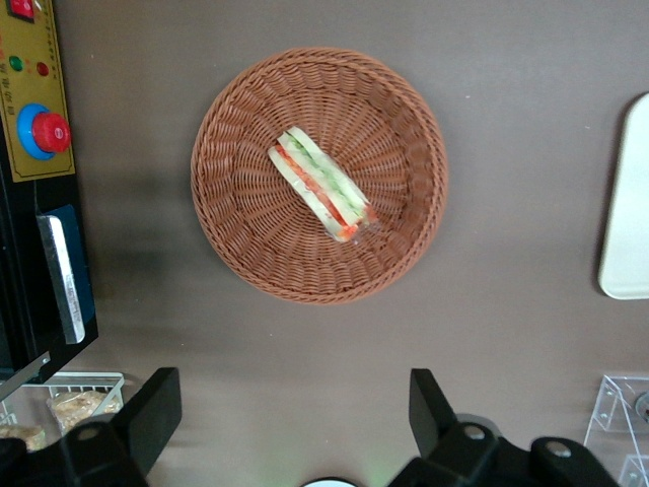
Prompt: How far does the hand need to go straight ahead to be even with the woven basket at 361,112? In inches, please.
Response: 12.8 in

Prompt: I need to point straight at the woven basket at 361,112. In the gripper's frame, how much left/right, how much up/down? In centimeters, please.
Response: right 5.4 cm and up 16.0 cm

